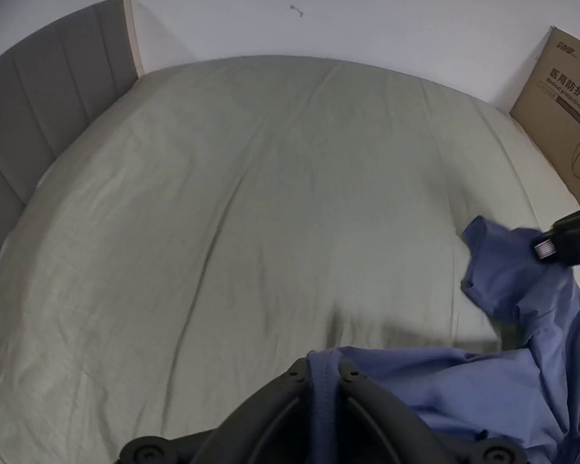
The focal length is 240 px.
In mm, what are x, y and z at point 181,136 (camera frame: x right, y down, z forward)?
(-192, -167, 379)

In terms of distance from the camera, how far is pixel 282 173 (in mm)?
315

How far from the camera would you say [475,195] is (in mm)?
308

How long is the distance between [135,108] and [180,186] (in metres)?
0.398

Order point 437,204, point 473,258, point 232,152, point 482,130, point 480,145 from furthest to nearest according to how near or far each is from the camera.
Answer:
1. point 482,130
2. point 480,145
3. point 232,152
4. point 437,204
5. point 473,258

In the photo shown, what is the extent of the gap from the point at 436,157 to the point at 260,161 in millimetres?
297

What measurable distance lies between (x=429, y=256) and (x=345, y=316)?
126 millimetres

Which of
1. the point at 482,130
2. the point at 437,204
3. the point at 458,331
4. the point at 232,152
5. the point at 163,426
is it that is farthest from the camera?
the point at 482,130

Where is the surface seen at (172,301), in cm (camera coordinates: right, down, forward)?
(-11.8, 6.5, 21.6)

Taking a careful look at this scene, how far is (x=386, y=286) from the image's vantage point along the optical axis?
22.3 centimetres

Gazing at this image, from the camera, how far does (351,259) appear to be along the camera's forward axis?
0.242 m

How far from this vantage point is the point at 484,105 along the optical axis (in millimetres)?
616

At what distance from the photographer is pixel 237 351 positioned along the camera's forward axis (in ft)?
0.624

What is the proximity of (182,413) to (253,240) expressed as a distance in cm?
18.4

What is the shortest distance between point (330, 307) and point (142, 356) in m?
0.188

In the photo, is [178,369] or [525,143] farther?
[525,143]

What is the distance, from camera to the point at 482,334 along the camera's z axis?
0.186 metres

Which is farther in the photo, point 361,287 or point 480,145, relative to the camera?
point 480,145

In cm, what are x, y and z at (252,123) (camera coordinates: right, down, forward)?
(-6.9, -18.8, 39.3)

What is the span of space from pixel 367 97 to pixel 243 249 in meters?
0.460

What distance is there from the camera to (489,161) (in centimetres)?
37.5

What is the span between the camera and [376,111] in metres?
0.438
